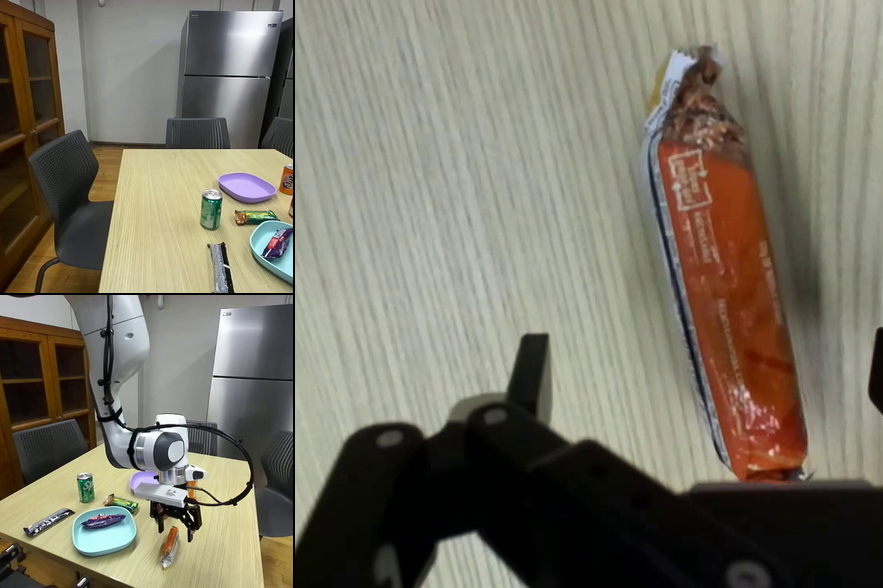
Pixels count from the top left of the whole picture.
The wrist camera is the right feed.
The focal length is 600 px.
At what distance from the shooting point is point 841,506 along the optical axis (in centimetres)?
8.9

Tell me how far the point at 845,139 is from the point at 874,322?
0.058 meters

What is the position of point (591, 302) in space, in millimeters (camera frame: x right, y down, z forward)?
(1, 3, 204)

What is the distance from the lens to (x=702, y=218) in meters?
0.149

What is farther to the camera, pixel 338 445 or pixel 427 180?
pixel 338 445

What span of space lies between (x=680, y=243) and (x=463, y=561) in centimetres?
16.4

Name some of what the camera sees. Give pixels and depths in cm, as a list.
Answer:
- orange-red wrapper (733,285): 15.3 cm
- pale wooden table (358,204): 21.1 cm

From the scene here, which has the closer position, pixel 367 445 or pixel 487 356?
pixel 367 445

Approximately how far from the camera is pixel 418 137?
201 millimetres

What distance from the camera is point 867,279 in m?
0.186

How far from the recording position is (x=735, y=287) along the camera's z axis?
0.153 metres

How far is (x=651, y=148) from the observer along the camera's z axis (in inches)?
6.10

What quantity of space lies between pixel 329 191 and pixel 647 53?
0.392ft

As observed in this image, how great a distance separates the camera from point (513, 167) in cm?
19.7

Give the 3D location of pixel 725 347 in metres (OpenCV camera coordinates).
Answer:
(0.036, 0.014, 0.157)

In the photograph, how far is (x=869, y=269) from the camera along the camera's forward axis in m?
0.185

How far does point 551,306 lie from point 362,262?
0.071 m
